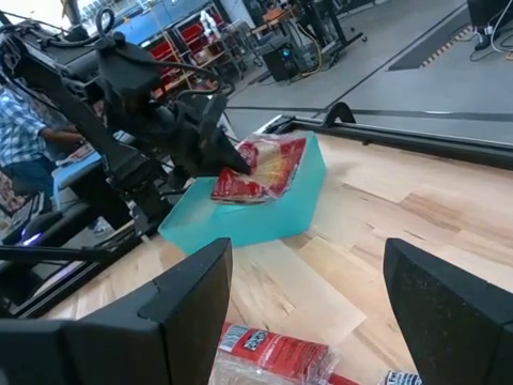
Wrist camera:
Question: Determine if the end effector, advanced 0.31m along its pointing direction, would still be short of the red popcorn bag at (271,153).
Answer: yes

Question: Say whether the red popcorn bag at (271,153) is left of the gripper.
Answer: yes

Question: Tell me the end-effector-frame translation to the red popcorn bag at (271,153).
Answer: left by 0.021m / down by 0.071m / forward by 0.422m

